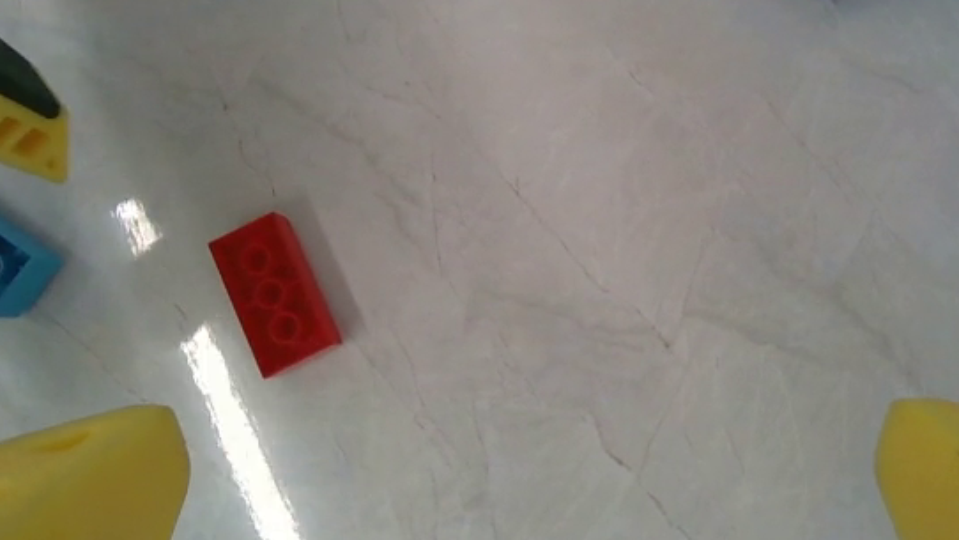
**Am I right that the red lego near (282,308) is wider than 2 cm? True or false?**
True.

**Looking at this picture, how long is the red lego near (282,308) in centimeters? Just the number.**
6.3

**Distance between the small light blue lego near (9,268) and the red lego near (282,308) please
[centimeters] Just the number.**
12.3

